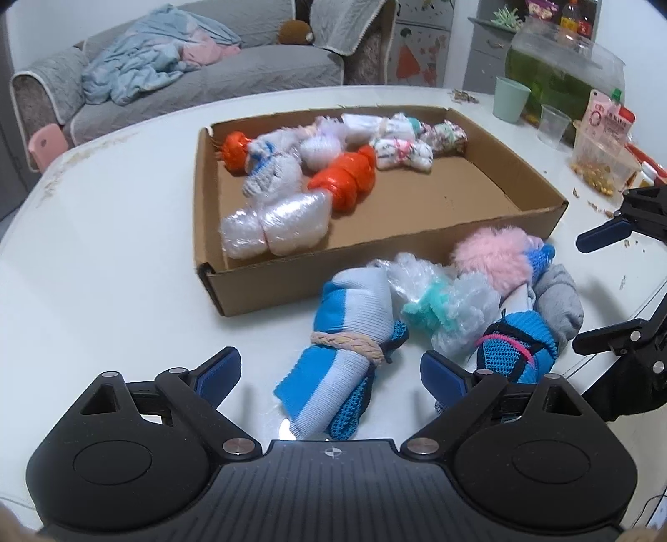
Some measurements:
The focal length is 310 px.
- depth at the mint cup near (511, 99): 45 cm.
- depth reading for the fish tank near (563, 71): 36 cm.
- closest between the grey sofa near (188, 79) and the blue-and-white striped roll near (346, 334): The blue-and-white striped roll.
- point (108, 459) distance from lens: 4 cm.
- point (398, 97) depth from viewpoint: 50 cm.
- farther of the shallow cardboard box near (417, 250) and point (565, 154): Point (565, 154).
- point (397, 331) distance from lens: 16 cm.
